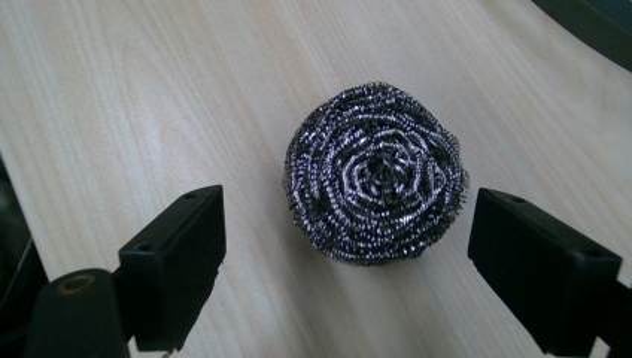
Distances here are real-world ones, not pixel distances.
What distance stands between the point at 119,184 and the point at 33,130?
0.047 m

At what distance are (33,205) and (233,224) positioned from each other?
0.087 metres

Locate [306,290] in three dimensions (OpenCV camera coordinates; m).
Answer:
(-0.004, 0.046, 0.132)

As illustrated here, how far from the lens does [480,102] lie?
0.461 feet

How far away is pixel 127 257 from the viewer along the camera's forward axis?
6.1 centimetres

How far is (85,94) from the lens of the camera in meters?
0.143

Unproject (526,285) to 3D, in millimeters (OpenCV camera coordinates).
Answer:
(48, 24, 73)

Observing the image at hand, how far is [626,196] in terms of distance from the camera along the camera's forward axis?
0.441 feet

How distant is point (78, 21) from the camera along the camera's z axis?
0.148 metres

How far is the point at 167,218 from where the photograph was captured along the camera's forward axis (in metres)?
0.074

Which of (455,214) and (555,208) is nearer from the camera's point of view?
(455,214)

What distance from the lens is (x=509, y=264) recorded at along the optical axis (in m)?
0.079

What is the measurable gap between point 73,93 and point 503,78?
0.625 ft

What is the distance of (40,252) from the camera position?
0.135 metres

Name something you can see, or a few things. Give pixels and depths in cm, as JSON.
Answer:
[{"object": "round steel-wool scourer", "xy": [373, 175], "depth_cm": 9.7}]

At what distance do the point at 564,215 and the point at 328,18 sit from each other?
13.2 centimetres

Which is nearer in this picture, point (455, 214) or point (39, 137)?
point (455, 214)
